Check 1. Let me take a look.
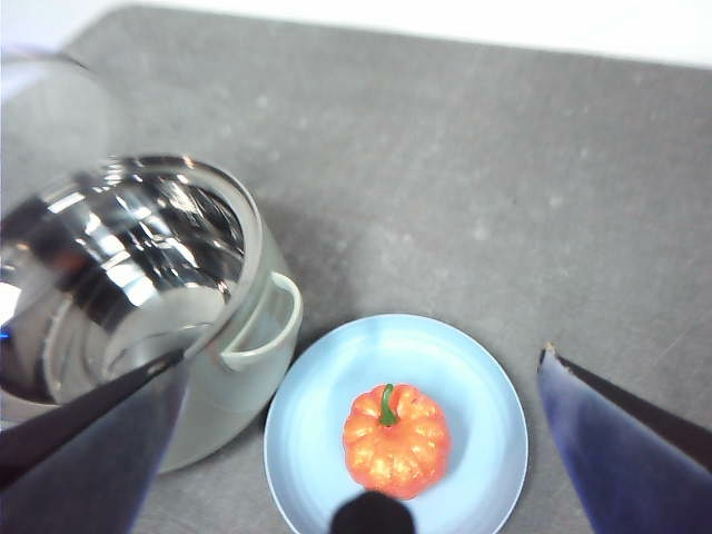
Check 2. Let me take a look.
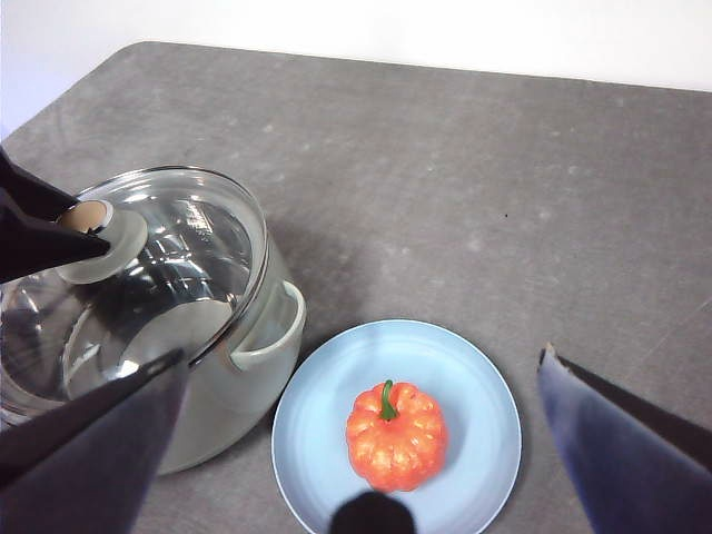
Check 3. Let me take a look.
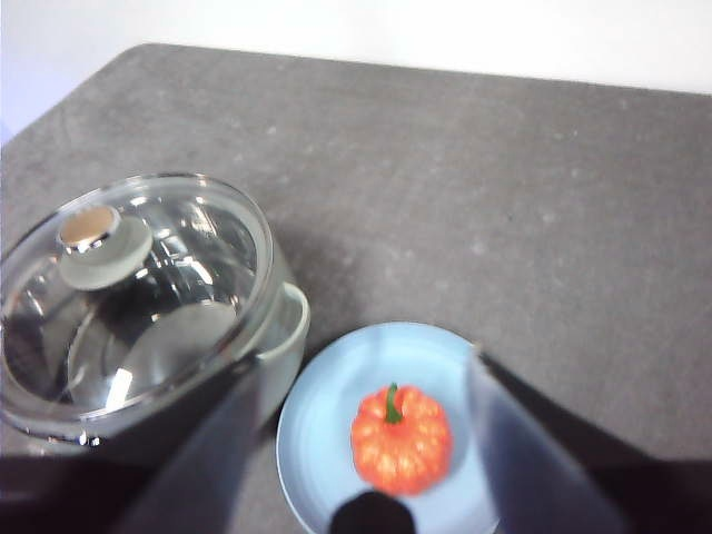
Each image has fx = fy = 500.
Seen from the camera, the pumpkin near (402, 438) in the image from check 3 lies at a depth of three hundred sixty-six millimetres.
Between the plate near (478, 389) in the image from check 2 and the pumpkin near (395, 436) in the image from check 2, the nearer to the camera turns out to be the pumpkin.
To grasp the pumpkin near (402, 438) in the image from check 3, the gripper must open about seventy-five millimetres.
